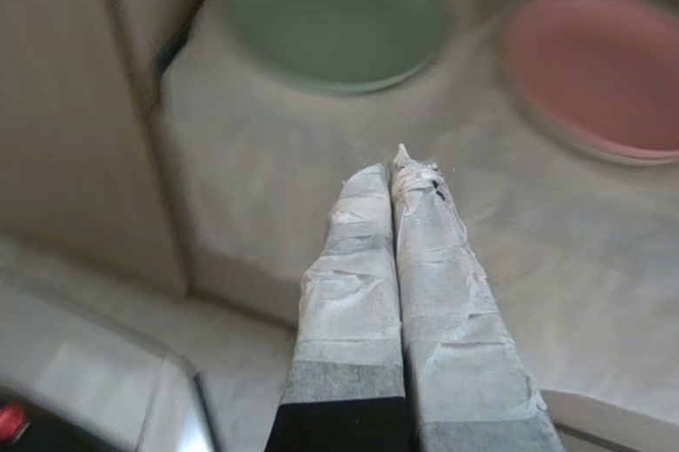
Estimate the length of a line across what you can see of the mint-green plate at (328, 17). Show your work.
True size ~ 19.8 cm
Edge pixels: (224, 17), (447, 17)
Size in the image = 447 - 224 = 223 px
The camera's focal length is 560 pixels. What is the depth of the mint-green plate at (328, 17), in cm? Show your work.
Distance from the camera = focal length * true size / size in the image = 560 * 19.8 / 223 = 49.7 cm
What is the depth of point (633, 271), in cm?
44.2
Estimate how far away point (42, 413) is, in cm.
52.1
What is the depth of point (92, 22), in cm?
39.7
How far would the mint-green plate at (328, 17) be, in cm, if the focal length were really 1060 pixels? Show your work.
Distance from the camera = focal length * true size / size in the image = 1060 * 19.8 / 223 = 94.1 cm
